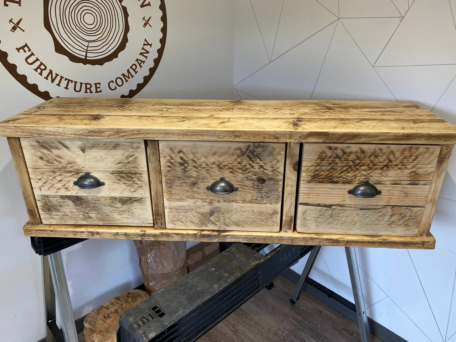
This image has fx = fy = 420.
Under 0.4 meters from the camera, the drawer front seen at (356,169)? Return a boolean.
false
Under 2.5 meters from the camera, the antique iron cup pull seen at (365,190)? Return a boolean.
true
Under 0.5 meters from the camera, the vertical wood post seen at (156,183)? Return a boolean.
false
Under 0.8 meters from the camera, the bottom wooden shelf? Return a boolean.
false
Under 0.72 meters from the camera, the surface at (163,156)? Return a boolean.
false
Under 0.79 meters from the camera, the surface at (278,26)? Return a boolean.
false
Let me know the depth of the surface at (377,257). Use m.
1.752 meters
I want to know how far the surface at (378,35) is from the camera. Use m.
1.490 meters
